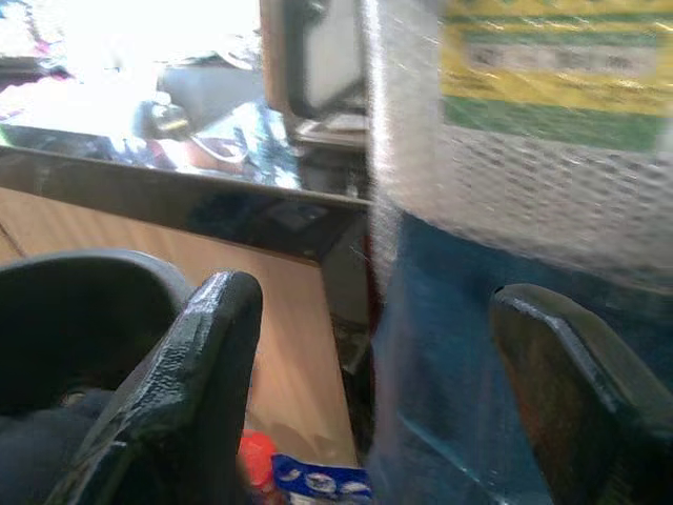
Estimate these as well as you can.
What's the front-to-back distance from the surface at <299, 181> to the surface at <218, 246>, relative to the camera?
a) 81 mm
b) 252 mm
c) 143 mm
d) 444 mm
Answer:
c
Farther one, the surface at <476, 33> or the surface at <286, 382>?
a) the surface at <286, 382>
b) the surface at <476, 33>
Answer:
a
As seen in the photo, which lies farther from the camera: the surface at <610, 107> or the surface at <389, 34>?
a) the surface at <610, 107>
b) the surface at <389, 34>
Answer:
b
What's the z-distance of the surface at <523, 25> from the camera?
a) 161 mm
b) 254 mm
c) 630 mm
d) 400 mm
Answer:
a
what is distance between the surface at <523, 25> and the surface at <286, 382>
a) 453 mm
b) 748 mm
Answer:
b
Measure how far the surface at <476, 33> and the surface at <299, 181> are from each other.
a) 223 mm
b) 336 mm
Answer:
b
